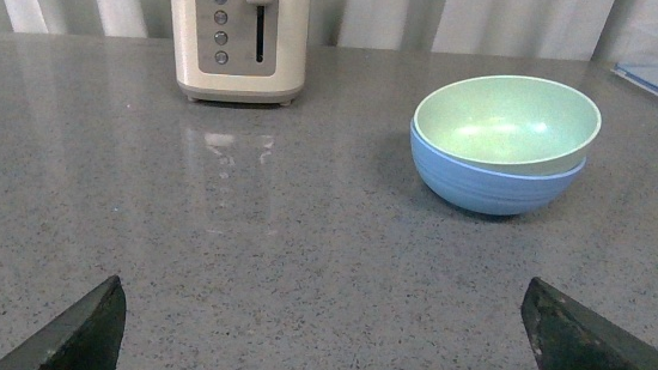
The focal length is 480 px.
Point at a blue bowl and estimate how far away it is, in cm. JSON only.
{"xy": [475, 189], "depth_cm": 35.1}
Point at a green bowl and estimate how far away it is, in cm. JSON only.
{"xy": [505, 123], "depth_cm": 43.3}
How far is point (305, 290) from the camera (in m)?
0.311
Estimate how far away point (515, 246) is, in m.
0.358
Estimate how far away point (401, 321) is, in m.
0.290
